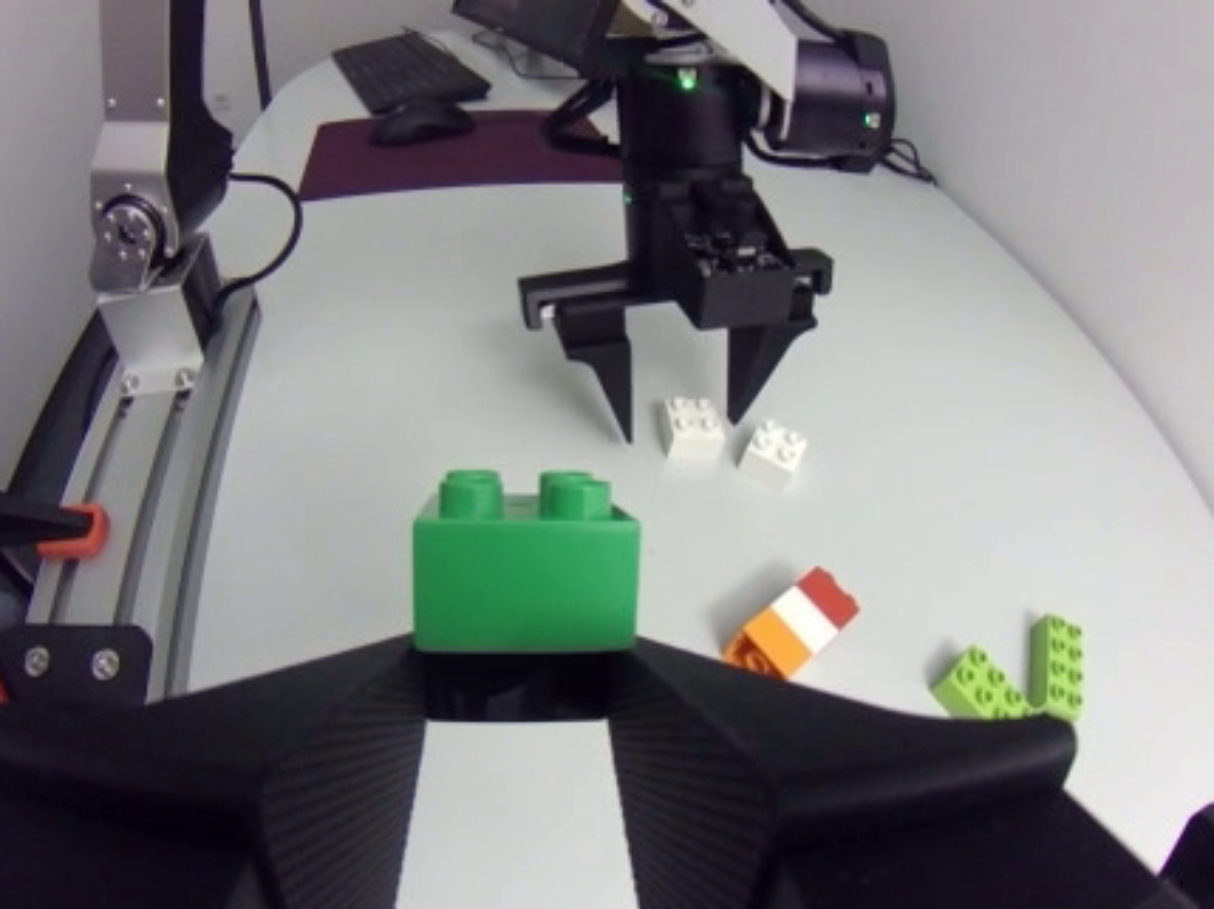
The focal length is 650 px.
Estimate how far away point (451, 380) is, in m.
0.404
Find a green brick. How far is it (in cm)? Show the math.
Location: (527, 556)
Endpoints: (414, 562), (638, 562)
Apparent size = 638 - 414 = 224 px
Physical size ≈ 3.2 cm
Depth = focal length · physical size / apparent size = 650 · 3.2 / 224 = 9.3 cm
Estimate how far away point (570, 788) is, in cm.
24.8
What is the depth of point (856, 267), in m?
0.546
